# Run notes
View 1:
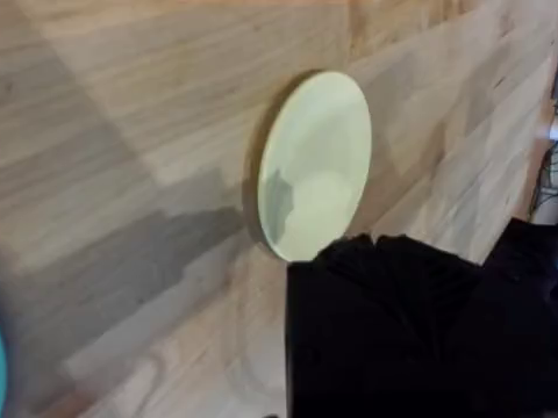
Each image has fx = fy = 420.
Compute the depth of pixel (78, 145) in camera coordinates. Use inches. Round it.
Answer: About 6 inches.
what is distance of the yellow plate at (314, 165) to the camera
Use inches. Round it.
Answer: About 10 inches.
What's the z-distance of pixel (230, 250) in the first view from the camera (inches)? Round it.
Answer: About 9 inches.
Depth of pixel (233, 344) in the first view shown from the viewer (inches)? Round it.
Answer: About 10 inches.
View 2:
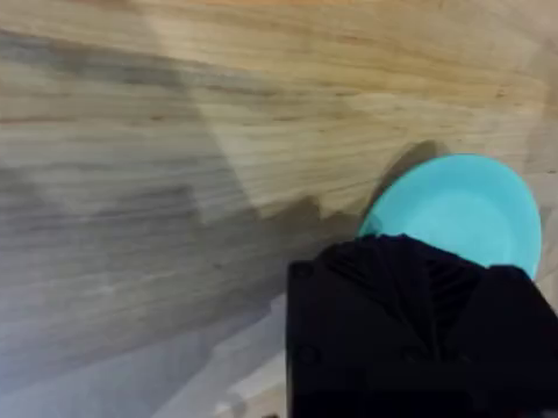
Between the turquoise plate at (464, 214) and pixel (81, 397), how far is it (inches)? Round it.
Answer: About 7 inches.
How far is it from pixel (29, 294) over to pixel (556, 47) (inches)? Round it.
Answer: About 14 inches.
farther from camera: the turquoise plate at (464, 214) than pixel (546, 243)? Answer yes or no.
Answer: No.
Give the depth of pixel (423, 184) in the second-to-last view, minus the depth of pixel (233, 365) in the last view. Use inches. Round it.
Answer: 10 inches.
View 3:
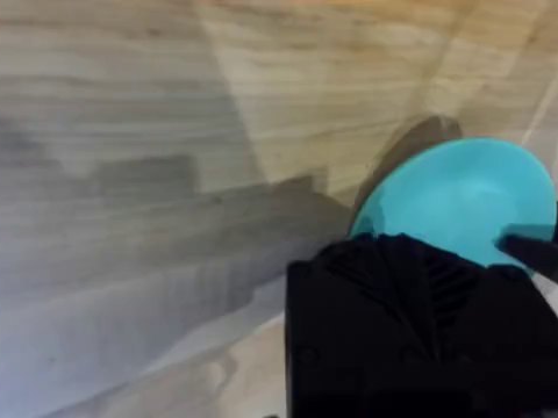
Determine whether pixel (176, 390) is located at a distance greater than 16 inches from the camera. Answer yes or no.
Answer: No.
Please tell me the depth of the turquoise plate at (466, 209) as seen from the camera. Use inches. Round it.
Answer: About 8 inches.
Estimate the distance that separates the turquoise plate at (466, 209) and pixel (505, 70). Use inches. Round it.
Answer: About 4 inches.
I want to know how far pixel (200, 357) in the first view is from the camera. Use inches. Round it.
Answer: About 9 inches.
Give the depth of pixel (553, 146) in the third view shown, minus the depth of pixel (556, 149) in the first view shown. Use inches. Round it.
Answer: -68 inches.
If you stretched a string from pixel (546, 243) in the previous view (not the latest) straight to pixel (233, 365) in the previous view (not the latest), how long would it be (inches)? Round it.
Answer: About 17 inches.
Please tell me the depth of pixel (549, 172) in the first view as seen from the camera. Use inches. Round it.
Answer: About 84 inches.
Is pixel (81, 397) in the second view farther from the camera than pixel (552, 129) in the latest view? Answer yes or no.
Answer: No.
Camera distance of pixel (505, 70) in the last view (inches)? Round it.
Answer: About 9 inches.
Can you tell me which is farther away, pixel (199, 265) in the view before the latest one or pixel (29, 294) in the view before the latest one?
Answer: Pixel (199, 265) in the view before the latest one.
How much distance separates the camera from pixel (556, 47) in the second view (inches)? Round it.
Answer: About 12 inches.
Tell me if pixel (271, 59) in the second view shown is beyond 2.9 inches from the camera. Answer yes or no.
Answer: Yes.
